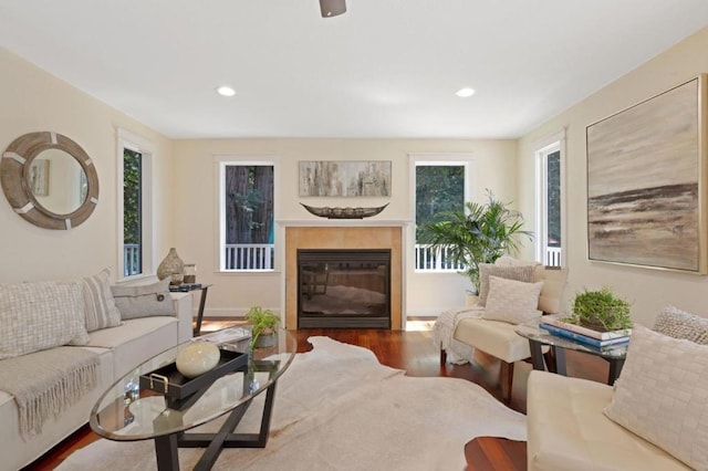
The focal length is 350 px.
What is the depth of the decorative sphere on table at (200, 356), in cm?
165.1
